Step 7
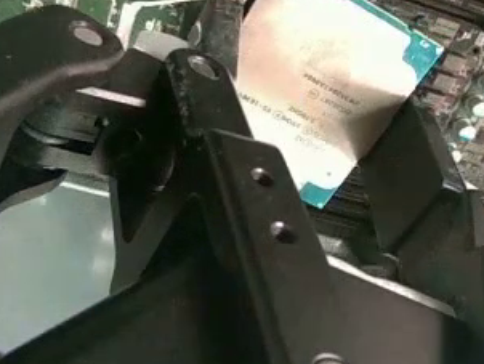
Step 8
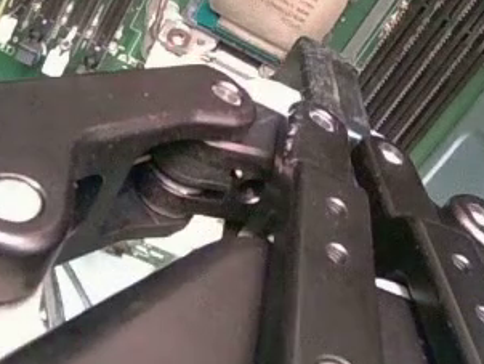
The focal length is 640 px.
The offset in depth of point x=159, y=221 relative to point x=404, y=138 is -15 centimeters.
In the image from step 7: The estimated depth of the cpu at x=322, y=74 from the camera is 14 centimeters.
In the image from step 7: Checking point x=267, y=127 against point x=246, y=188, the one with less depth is point x=246, y=188.
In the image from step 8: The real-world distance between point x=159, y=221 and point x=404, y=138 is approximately 17 centimeters.
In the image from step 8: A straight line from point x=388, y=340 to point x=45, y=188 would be 5 centimeters long.
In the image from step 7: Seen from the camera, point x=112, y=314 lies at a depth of 7 centimeters.
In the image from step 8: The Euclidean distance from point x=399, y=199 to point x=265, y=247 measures 4 centimeters.
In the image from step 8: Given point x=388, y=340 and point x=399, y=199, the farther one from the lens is point x=399, y=199.
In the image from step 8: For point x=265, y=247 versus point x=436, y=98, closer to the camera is point x=265, y=247.
